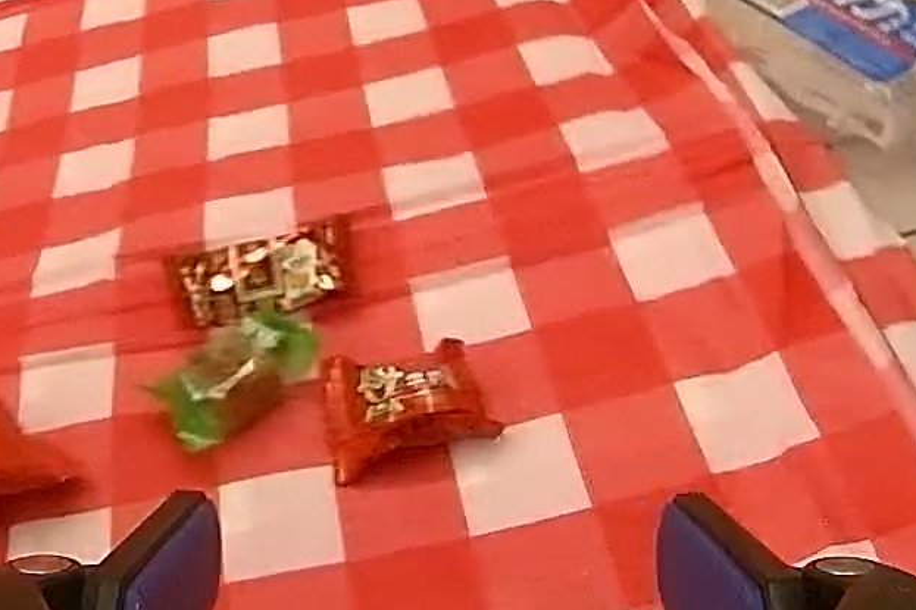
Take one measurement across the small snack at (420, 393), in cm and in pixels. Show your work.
Physical size ≈ 3.5 cm
Opposite edges: (326, 424), (472, 377)
Size in pixels = √((472 - 326)² + (424 - 377)²) = 153 px
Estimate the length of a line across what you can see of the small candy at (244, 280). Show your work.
Physical size ≈ 4.9 cm
Opposite edges: (176, 296), (348, 257)
Size in pixels = √((348 - 176)² + (296 - 257)²) = 176 px
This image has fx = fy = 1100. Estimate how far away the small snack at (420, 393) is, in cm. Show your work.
Depth = focal length · physical size / size in pixels = 1100 · 3.5 / 153 = 25.2 cm
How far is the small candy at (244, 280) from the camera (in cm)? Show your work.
Depth = focal length · physical size / size in pixels = 1100 · 4.9 / 176 = 30.6 cm
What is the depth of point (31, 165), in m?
0.371
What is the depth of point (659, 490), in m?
0.235
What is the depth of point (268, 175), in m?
0.340
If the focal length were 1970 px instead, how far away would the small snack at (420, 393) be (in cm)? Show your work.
Depth = focal length · physical size / size in pixels = 1970 · 3.5 / 153 = 45.1 cm
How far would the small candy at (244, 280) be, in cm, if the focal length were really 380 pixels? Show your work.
Depth = focal length · physical size / size in pixels = 380 · 4.9 / 176 = 10.6 cm
